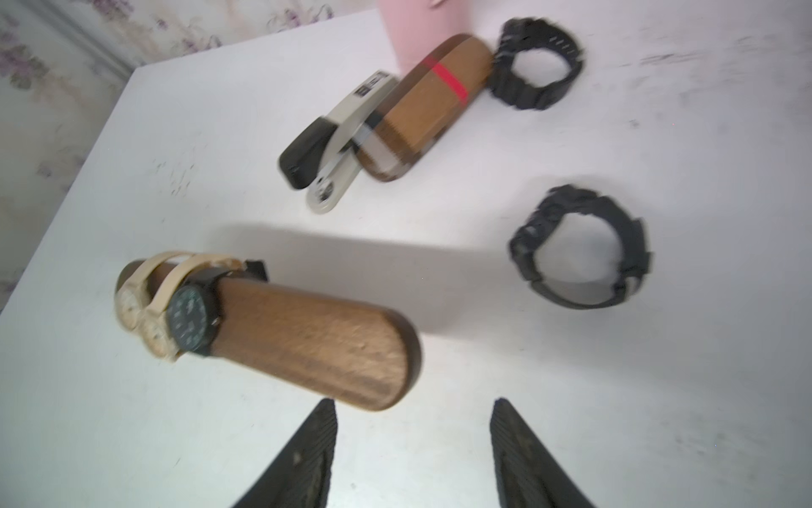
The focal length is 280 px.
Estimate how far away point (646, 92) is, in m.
0.237
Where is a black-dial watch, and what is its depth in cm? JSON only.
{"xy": [193, 309], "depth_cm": 18.3}
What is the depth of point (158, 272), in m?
0.211
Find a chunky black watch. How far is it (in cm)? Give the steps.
Location: (568, 200)
Opposite edges: (531, 215), (637, 290)
Apparent span = √((637 − 531)² + (290 − 215)²) = 130 px
Actual span ≈ 7.6 cm
Depth = focal length × actual span ÷ apparent span = 280 × 7.6 ÷ 130 = 16.4 cm
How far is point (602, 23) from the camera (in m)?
0.273
